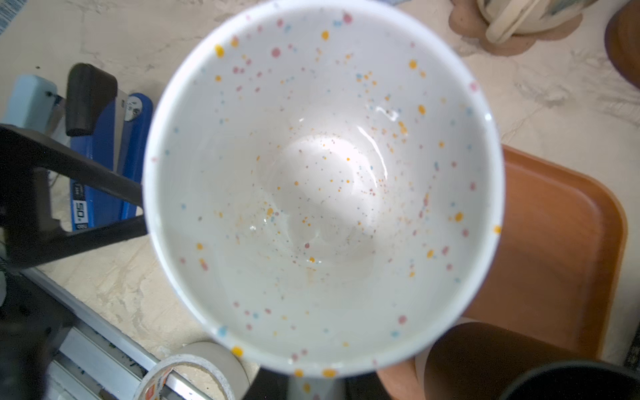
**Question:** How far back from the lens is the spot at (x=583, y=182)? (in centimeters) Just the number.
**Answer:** 18

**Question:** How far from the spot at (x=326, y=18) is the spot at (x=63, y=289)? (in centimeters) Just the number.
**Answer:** 33

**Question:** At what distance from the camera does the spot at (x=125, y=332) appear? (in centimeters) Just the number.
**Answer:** 21

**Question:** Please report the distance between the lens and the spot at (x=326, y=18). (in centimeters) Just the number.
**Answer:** 6

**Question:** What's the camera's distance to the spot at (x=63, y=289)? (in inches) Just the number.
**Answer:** 9

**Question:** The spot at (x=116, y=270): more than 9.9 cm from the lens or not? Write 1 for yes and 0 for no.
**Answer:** 1

